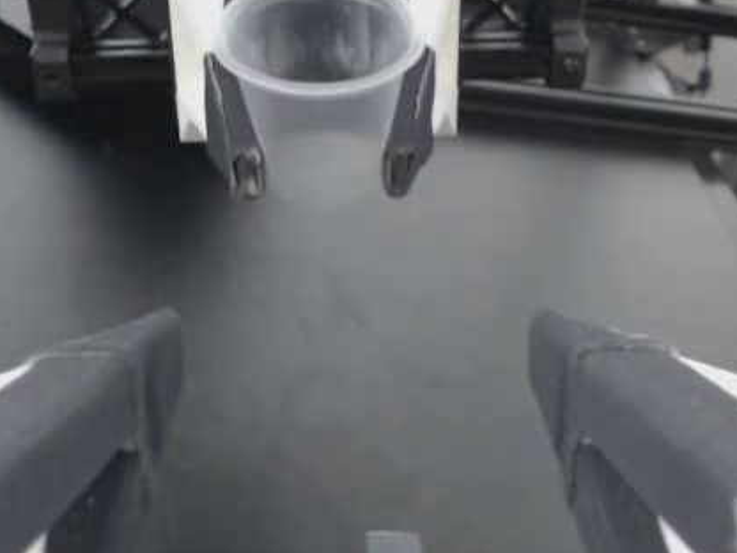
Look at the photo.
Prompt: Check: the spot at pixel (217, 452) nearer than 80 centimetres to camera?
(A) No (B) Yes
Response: (B)

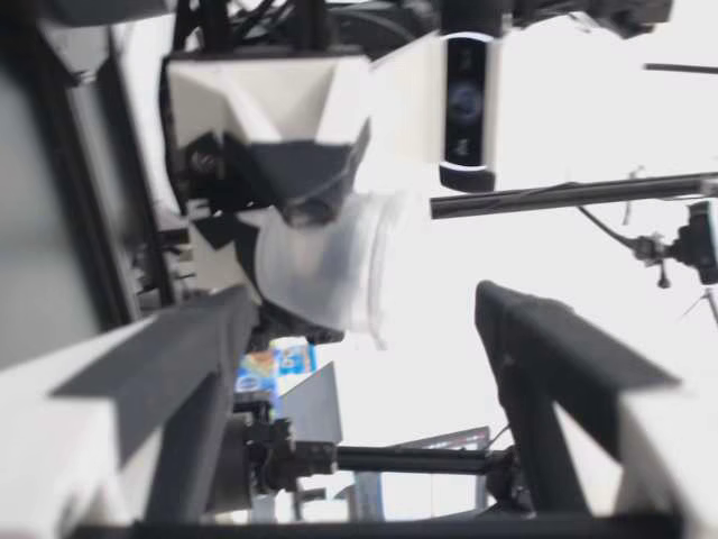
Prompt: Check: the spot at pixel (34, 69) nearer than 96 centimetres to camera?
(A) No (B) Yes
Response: (B)

